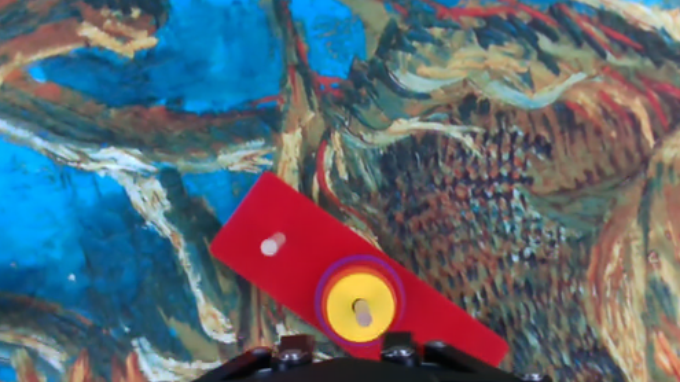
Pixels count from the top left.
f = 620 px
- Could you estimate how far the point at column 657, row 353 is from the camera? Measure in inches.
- 15.2 inches
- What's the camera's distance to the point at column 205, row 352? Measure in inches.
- 15.0 inches
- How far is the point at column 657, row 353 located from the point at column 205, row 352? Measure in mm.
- 279 millimetres
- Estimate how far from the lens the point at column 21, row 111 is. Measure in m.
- 0.377 metres
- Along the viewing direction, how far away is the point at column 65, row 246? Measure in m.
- 0.378 metres
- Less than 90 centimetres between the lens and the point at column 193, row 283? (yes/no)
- yes
